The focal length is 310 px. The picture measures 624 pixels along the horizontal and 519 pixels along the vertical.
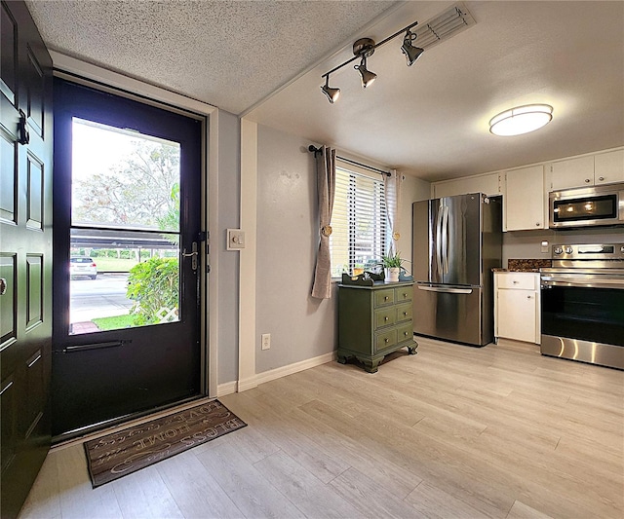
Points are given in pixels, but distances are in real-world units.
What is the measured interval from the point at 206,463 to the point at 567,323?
362 centimetres

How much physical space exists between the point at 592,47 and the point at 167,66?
236cm

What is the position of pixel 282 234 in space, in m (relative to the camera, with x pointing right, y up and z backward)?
(-0.27, 0.23, -2.76)

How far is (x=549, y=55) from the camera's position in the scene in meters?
1.70

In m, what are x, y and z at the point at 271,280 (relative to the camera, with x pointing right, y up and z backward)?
(-0.35, -0.19, -2.68)

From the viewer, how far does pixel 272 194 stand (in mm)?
2684

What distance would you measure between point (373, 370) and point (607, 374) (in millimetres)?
2135

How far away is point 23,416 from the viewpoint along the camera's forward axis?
1298 mm

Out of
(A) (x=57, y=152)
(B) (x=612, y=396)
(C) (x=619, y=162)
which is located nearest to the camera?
(A) (x=57, y=152)

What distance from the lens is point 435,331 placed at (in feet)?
13.1

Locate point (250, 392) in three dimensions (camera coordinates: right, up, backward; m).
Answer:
(-0.49, -1.05, -2.41)

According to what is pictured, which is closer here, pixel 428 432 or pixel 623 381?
pixel 428 432

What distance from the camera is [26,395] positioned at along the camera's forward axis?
1.33 metres

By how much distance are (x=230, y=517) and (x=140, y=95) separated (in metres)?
2.44

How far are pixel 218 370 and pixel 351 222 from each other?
208cm

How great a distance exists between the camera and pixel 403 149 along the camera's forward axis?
321 cm

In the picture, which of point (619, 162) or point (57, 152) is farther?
point (619, 162)

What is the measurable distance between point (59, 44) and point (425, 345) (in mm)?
4122

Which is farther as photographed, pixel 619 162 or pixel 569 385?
pixel 619 162

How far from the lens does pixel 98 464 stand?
61.3 inches

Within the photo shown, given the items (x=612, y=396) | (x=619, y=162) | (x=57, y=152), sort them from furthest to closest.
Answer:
(x=619, y=162) → (x=612, y=396) → (x=57, y=152)

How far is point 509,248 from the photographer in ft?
13.5

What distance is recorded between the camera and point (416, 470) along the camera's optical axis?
153 centimetres
